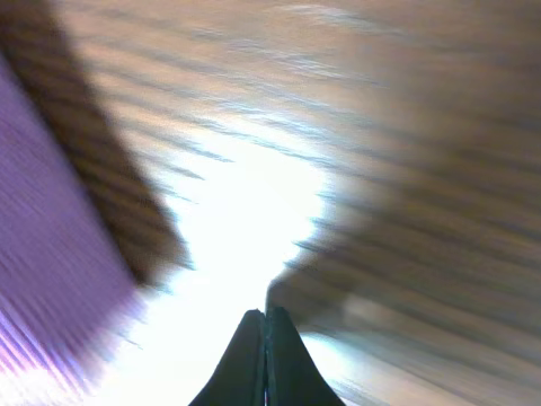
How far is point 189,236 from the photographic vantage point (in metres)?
0.101

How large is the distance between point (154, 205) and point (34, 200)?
3.3cm

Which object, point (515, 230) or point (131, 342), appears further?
point (131, 342)

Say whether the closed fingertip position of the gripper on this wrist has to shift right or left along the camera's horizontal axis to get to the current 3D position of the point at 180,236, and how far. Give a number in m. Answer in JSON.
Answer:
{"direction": "left", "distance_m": 0.022}

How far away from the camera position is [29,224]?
9.6cm

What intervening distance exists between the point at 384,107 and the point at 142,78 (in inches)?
2.30

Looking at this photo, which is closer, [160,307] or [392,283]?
[392,283]

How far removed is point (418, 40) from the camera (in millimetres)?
67

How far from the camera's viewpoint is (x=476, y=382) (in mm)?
85

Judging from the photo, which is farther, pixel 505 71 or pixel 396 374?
pixel 396 374

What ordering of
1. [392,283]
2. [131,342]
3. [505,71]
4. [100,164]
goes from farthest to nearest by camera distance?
[131,342] → [100,164] → [392,283] → [505,71]

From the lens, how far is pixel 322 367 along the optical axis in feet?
0.326

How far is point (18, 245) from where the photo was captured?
0.303 feet

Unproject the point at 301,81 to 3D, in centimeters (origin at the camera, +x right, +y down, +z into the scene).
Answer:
(0.6, -2.5, 7.7)

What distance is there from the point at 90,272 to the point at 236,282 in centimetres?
4.3

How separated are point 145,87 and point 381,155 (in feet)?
0.194

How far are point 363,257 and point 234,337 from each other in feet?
0.111

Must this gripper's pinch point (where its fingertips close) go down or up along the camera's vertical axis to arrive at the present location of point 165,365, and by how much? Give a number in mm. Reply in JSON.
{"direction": "down", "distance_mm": 21}

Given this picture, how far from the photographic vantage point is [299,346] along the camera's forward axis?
71 millimetres

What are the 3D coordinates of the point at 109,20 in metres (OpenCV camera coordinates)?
(-0.040, -0.045, 0.088)

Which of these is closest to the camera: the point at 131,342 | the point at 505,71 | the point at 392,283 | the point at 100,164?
the point at 505,71

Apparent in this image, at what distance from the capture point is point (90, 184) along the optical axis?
4.28 inches

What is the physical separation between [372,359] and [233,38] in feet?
0.273

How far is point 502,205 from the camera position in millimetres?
71

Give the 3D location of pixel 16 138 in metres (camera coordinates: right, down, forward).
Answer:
(-0.071, -0.018, 0.099)

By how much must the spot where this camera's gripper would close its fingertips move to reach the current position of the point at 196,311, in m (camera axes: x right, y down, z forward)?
(-0.019, -0.002, 0.015)

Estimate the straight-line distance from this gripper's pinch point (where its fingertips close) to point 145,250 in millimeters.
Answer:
42
